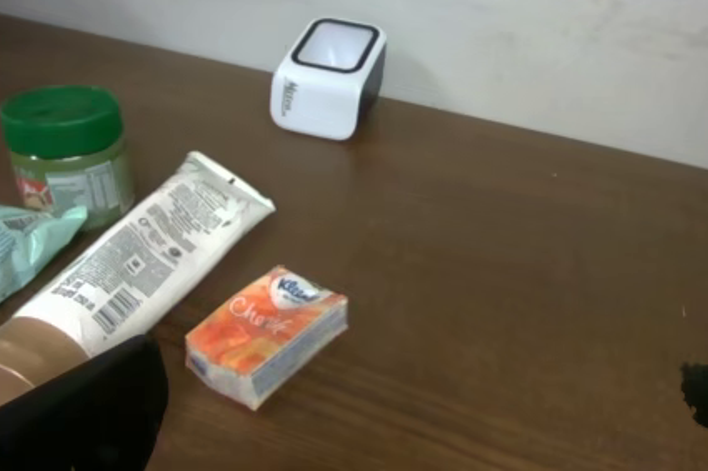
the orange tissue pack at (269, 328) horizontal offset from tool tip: Left 88 millimeters
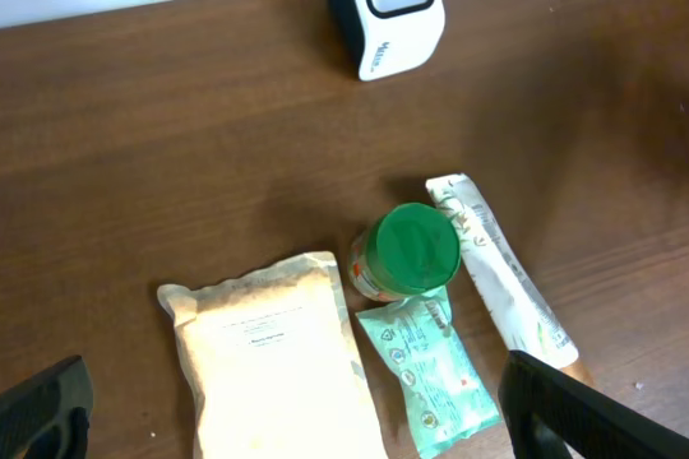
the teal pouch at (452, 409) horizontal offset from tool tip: Right 121 millimeters
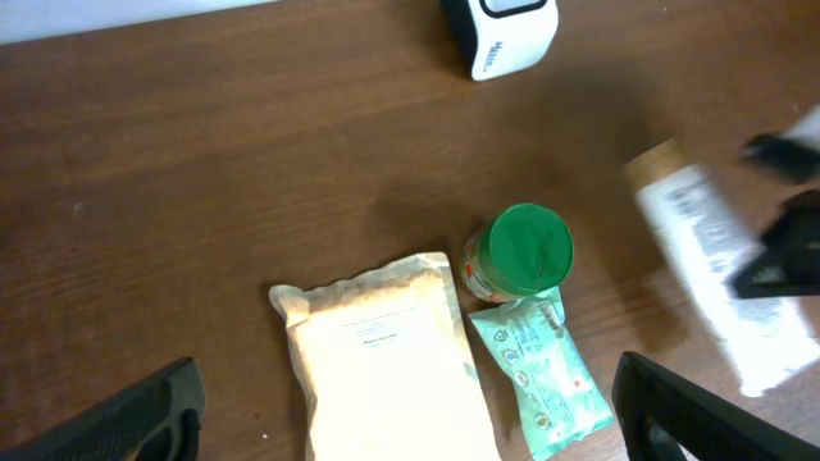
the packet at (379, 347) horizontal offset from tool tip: Left 24 millimeters
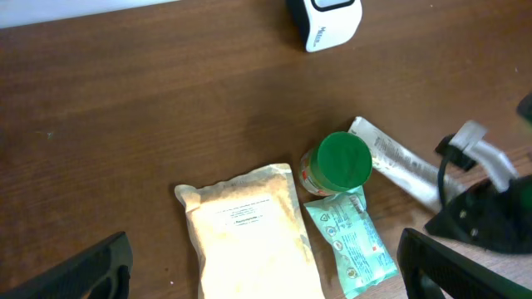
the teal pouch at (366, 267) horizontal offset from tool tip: Right 121 millimeters
